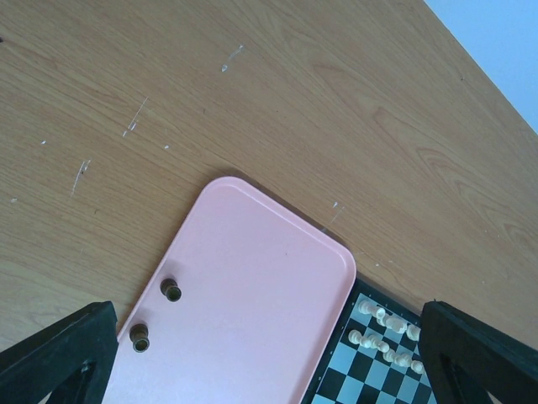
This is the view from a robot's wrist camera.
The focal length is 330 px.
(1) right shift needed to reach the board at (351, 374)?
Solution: yes
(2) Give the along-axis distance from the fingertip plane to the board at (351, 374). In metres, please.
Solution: approx. 0.206 m
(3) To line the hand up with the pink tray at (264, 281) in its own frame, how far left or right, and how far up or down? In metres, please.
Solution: left by 0.004 m, then down by 0.162 m
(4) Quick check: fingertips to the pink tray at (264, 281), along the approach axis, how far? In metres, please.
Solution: approx. 0.226 m
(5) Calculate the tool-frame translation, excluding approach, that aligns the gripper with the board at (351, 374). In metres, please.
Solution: right by 0.104 m, then down by 0.290 m
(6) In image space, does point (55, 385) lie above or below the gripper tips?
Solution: below
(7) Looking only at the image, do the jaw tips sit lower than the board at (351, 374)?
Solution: no
